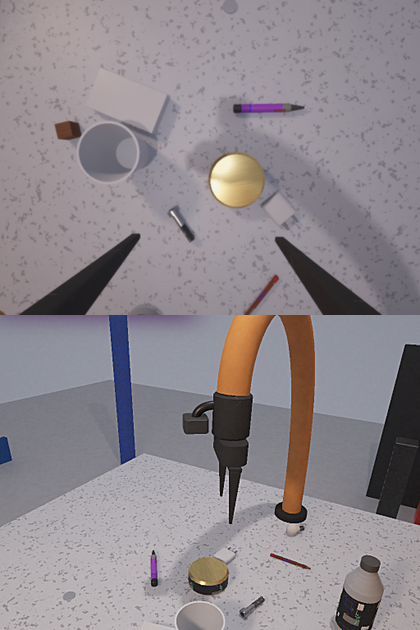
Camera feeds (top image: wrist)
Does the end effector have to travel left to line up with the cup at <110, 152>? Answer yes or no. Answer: Yes.
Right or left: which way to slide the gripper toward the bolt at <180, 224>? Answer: The bolt at <180, 224>? left.
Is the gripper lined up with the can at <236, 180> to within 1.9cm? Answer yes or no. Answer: No.
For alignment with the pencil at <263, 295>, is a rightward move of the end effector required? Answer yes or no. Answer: Yes.
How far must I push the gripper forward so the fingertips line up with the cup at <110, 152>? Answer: Still 7.5in.
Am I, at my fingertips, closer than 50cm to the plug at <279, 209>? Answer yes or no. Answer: Yes.
